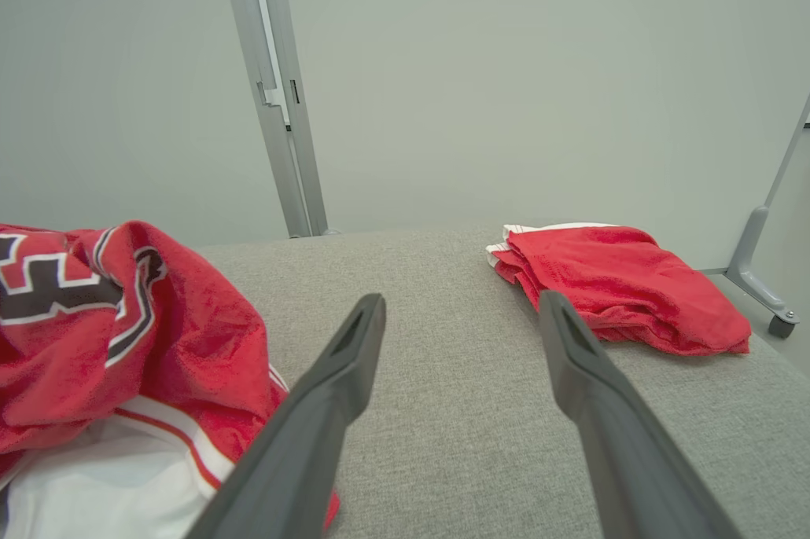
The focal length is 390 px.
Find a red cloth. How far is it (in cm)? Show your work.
Location: (645, 300)
Edge pixels: (498, 260), (733, 307)
Size in pixels = √((733 - 498)² + (307 - 260)²) = 240 px
True size ≈ 18.1 cm
Depth = focal length · true size / size in pixels = 390 · 18.1 / 240 = 29.4 cm
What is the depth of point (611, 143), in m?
0.742
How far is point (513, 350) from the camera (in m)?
0.278
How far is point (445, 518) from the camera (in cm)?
18.6
